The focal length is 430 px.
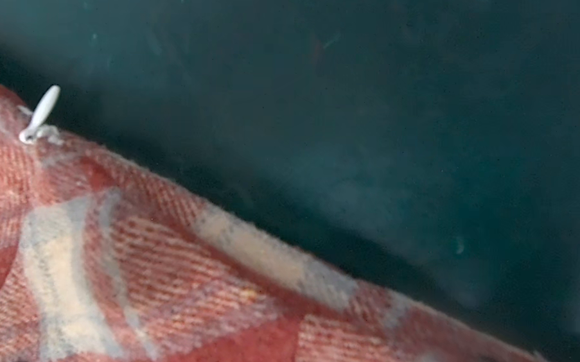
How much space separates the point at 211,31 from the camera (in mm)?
114

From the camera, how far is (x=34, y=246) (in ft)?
0.436

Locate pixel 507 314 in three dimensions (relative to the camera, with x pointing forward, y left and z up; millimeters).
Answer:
(112, -51, -29)

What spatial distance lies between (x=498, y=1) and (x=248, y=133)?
0.065 m

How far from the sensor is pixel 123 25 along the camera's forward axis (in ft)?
0.396

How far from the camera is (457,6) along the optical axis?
0.324ft

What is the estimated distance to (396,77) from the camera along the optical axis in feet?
0.346

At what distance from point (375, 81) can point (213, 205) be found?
0.052 m

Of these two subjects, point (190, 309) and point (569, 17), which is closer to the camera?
point (569, 17)

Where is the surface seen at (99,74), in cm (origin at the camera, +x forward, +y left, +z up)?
(12.7, 5.9, 3.1)

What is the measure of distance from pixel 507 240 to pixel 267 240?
0.186 ft

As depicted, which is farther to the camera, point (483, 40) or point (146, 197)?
point (146, 197)

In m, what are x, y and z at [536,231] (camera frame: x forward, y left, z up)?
(0.106, -0.055, -0.010)

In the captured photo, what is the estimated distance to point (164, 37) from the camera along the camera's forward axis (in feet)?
0.388

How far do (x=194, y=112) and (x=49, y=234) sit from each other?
59 millimetres

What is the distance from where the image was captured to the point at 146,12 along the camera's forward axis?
0.118 meters

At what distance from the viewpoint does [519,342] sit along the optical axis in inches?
4.45

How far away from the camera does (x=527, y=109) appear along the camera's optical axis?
0.330 feet

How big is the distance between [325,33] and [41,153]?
90mm

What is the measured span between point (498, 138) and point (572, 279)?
0.034m
